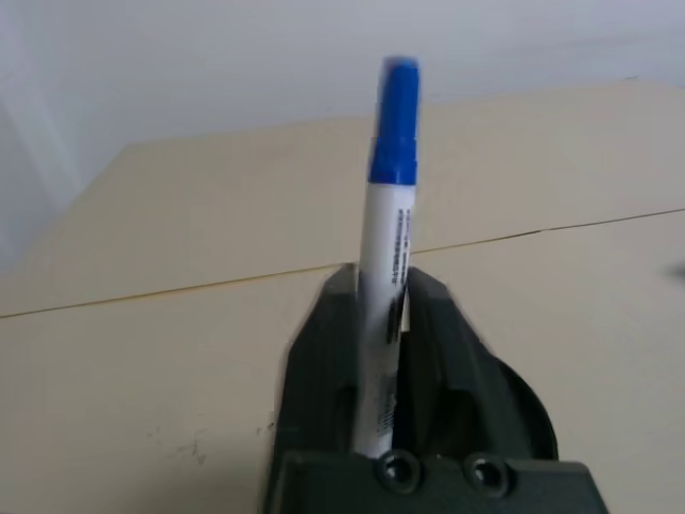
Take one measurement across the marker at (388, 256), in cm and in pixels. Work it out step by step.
Actual size ≈ 1.3 cm
Edges: (361, 254), (408, 259)
Size in the image = √((408 - 361)² + (259 - 254)²) = 47 px
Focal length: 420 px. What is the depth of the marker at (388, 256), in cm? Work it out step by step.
Distance from the camera = focal length × actual size / size in the image = 420 × 1.3 / 47 = 11.6 cm
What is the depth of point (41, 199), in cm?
80.4
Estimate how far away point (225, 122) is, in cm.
84.6
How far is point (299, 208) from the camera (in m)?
0.52
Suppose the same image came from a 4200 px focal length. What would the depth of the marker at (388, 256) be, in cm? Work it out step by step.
Distance from the camera = focal length × actual size / size in the image = 4200 × 1.3 / 47 = 116.2 cm
